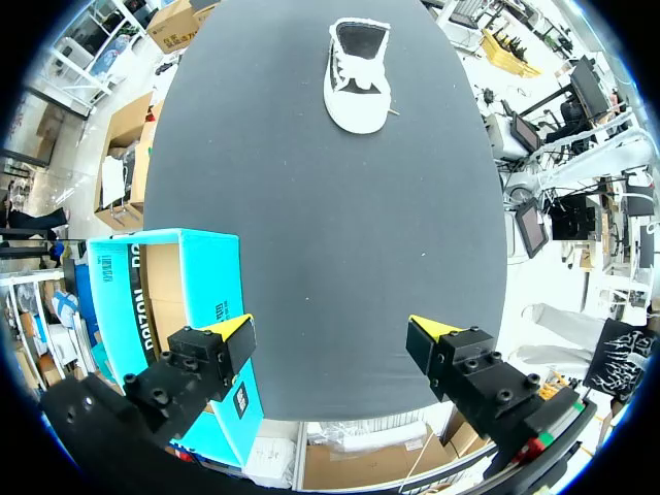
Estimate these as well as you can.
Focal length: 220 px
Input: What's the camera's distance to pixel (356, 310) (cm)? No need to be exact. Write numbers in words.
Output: thirty-two centimetres
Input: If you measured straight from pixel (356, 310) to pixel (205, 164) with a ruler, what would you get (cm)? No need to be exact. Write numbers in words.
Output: thirty-four centimetres
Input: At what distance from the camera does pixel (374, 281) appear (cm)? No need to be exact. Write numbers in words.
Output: thirty-two centimetres
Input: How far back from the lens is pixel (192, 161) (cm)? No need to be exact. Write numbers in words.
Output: thirty-one centimetres
